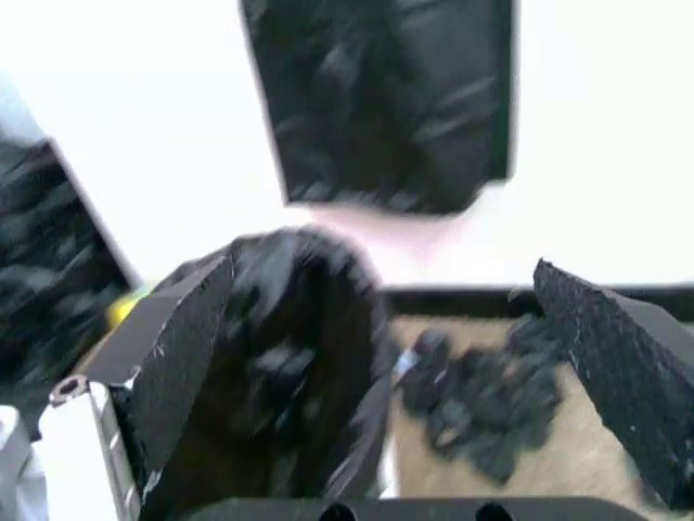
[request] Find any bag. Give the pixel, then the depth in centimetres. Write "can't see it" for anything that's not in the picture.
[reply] [293, 370], 38 cm
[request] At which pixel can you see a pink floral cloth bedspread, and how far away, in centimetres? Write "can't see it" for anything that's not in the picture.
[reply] can't see it
